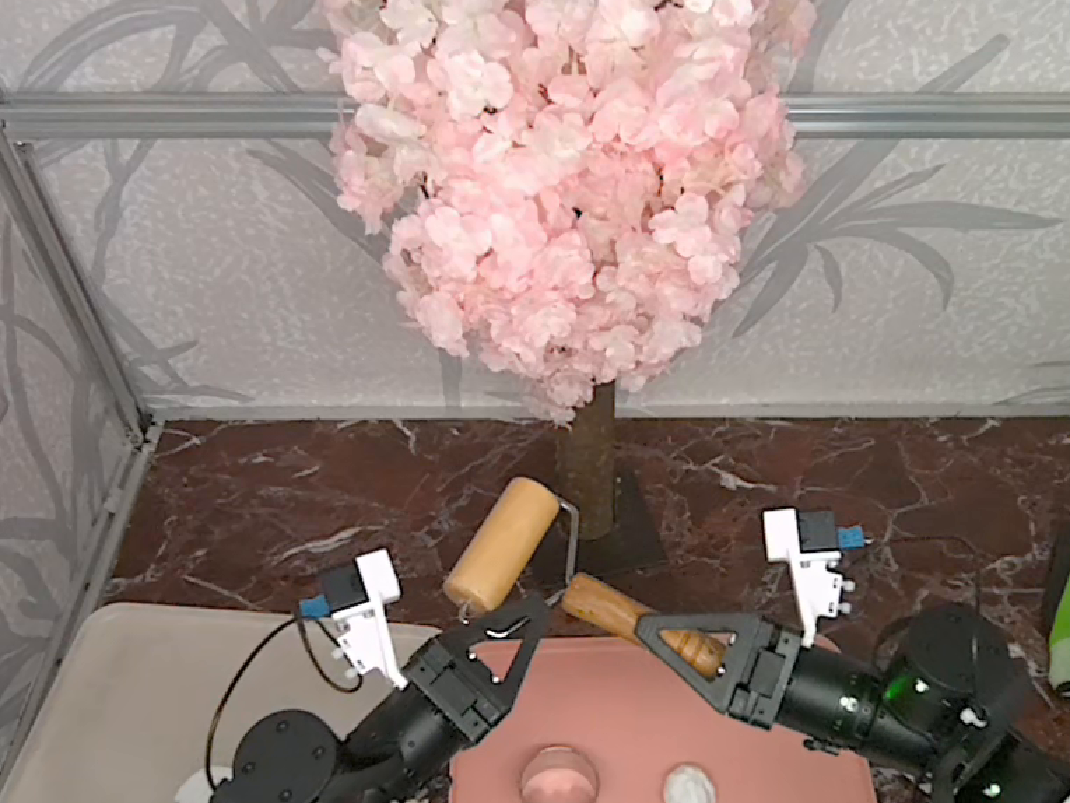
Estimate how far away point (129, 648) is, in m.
1.031
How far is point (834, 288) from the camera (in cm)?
114.5
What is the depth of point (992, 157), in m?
1.029
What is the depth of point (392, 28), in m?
0.594
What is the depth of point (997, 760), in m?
0.624
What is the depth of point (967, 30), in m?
0.924
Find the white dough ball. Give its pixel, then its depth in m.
(688, 792), 0.899 m
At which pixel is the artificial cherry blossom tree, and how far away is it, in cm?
(560, 169), 64.2 cm
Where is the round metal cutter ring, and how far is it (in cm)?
(558, 782), 92.7 cm
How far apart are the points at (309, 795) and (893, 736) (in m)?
0.343
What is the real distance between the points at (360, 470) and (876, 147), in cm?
65.6
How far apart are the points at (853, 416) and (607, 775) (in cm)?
56.4
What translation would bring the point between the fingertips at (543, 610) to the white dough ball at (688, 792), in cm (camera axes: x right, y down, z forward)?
12.0, 18.1, 21.1
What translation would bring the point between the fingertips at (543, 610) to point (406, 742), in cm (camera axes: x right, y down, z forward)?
-8.1, 7.3, -6.2
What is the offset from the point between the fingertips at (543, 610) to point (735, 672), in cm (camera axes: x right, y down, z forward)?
12.1, 3.3, -4.7
